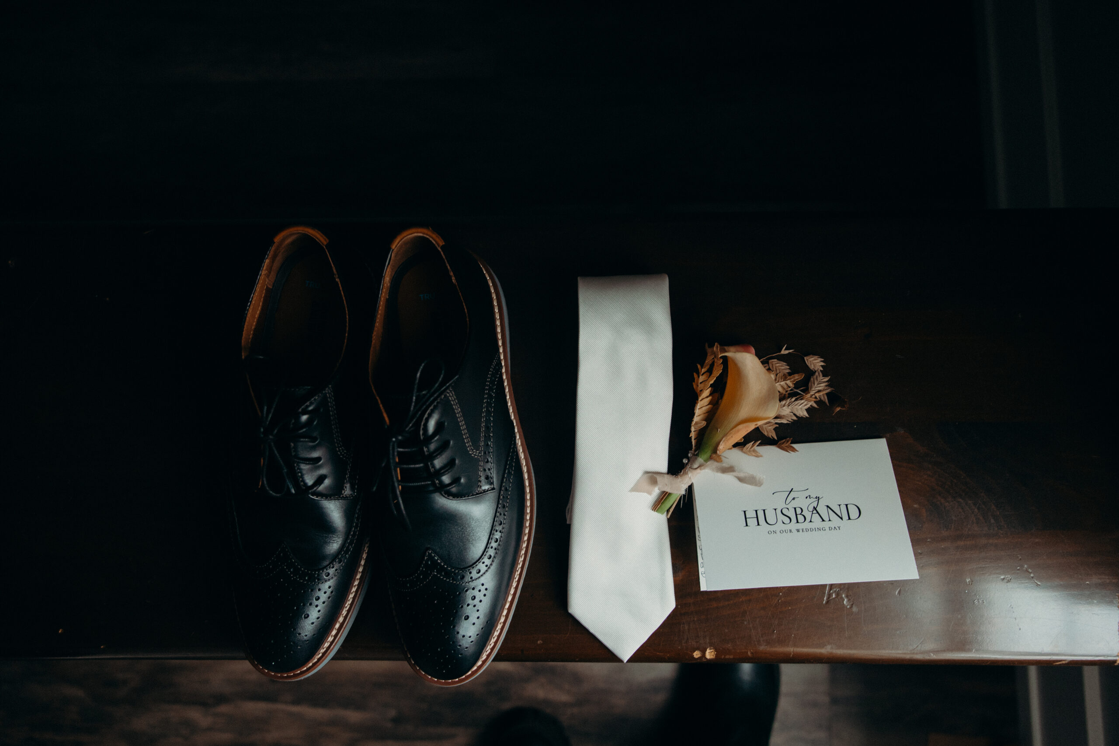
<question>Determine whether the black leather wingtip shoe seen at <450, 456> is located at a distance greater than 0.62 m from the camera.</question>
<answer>no</answer>
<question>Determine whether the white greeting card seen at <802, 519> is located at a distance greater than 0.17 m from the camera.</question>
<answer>yes</answer>
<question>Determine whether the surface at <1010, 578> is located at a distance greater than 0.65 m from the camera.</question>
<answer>no</answer>
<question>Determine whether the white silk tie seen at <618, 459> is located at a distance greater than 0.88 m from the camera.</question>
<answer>no</answer>
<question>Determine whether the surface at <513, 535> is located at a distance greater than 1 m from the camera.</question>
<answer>no</answer>
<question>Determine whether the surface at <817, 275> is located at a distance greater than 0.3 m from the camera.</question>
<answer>yes</answer>
